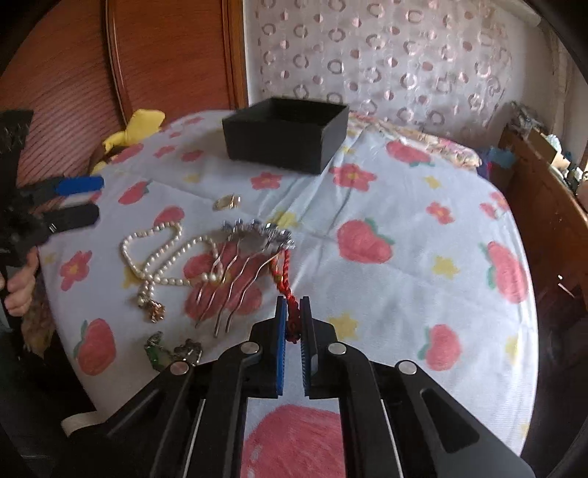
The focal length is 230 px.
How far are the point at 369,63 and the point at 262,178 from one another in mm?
1951

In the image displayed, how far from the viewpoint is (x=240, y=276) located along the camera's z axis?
0.16m

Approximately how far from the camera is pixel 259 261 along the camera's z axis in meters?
0.17

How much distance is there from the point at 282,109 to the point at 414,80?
183.2 cm

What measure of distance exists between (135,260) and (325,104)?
0.31 m

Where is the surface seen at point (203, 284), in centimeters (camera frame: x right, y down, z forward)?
(-6.5, 2.7, 15.4)

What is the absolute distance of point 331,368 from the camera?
7.2 centimetres

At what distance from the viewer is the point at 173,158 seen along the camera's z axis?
0.29 metres

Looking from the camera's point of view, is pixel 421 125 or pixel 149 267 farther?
pixel 421 125

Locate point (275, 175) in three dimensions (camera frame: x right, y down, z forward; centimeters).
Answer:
(-1.9, -8.1, 24.3)

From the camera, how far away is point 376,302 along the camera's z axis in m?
0.14

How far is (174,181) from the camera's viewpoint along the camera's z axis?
9.62 inches

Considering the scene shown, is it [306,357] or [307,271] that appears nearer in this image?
[306,357]

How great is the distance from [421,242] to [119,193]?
0.36 meters

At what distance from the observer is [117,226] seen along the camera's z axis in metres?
0.20

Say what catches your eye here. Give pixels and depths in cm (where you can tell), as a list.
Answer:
- jewelled hair comb [250, 254]: 17.2 cm
- wooden headboard [165, 55]
- pearl necklace [160, 253]
- open black box [287, 134]: 21.4 cm
- red braided cord [285, 279]
- gold ring [227, 202]

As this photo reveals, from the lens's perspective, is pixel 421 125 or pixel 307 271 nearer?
pixel 307 271

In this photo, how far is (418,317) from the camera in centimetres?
13.6
